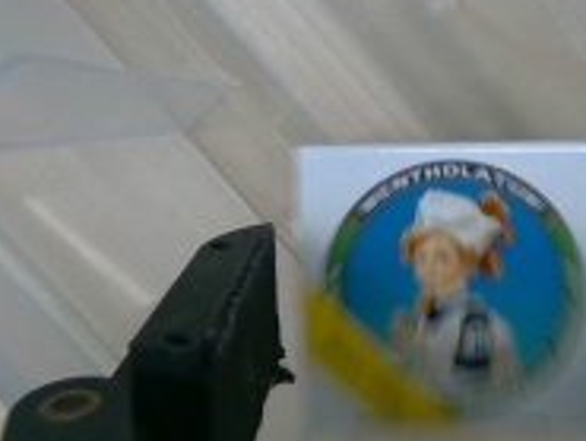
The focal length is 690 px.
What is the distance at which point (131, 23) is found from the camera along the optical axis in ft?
0.596

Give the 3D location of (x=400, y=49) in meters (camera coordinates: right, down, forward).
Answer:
(0.026, -0.041, 0.166)

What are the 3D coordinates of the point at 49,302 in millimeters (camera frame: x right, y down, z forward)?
(-66, 23, 198)

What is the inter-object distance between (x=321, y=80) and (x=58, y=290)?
0.301ft

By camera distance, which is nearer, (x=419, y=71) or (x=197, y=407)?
(x=197, y=407)

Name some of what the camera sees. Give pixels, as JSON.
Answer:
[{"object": "small white square packet", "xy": [451, 287]}]

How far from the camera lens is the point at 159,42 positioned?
0.180 meters

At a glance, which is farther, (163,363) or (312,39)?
(312,39)

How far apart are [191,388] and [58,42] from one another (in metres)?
0.140

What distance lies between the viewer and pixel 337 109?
0.171 metres

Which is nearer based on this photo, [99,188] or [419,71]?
[419,71]

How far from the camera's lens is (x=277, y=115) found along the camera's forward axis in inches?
6.90

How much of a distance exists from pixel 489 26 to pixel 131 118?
0.093 meters

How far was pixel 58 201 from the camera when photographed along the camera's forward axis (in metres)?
0.193

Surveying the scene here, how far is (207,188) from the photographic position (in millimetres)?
182

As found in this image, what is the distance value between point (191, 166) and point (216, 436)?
11.6cm

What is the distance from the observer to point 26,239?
19.7 cm

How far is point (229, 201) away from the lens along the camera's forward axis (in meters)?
0.181
